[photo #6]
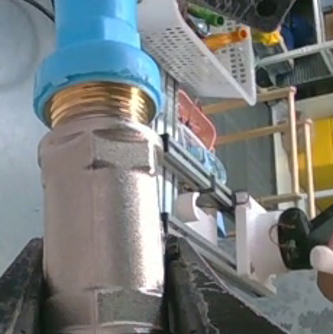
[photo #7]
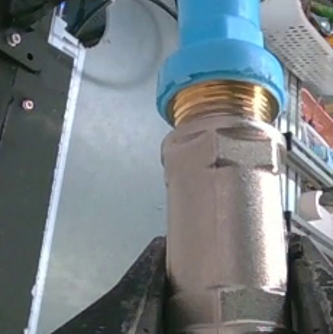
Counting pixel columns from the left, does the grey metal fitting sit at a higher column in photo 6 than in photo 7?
No

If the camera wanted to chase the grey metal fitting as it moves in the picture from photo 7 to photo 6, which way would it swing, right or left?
Left

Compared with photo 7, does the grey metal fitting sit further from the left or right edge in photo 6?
Right

